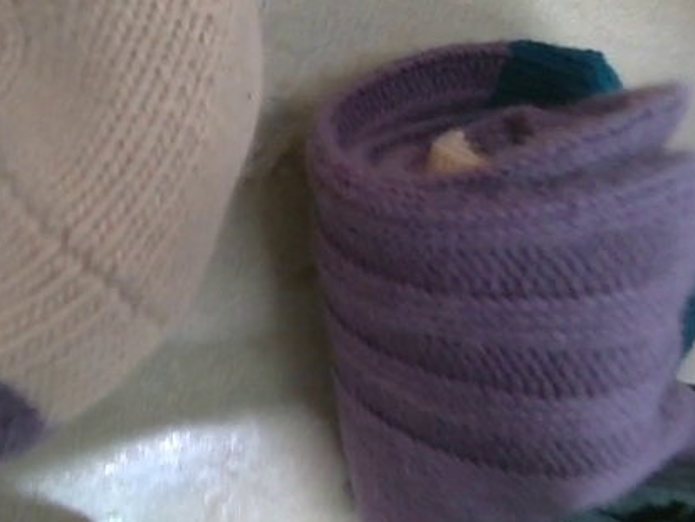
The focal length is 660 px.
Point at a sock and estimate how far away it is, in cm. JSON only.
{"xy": [507, 294], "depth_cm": 7.7}
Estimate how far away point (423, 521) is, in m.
0.100
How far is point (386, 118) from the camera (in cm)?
9.7
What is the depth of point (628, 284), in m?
0.076
